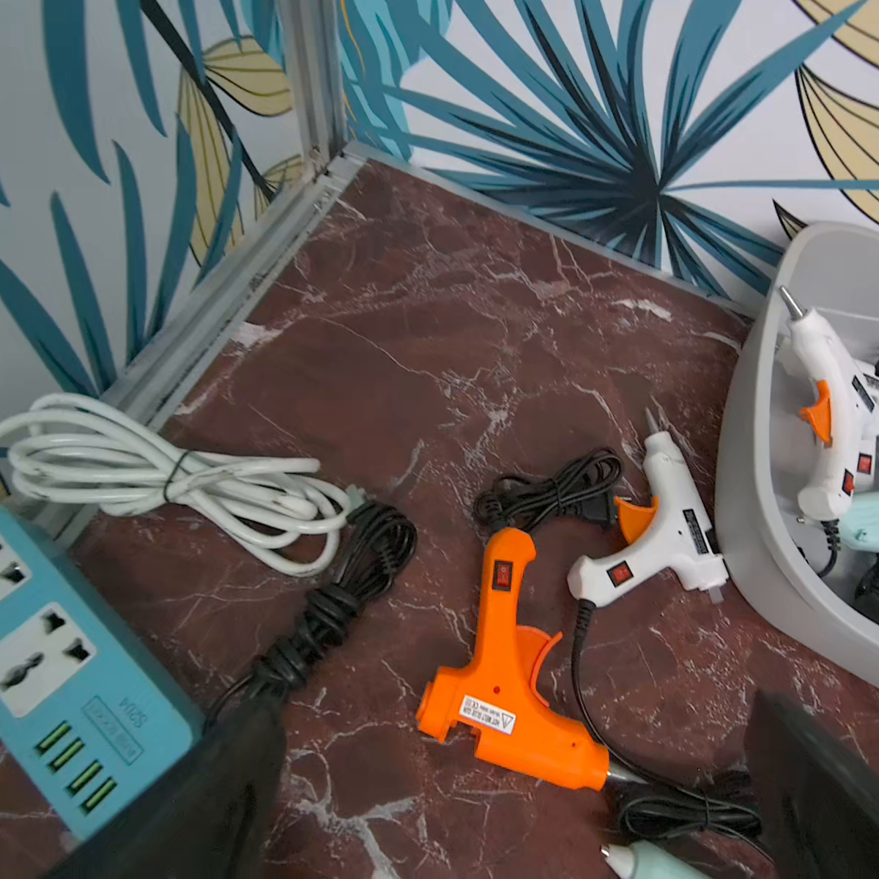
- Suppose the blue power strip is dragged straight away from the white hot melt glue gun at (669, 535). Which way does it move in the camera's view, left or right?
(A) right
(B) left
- B
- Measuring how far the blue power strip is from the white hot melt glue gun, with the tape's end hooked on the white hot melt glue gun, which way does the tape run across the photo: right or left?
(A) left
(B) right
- A
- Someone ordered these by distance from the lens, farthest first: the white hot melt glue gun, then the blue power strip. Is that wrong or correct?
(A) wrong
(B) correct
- B
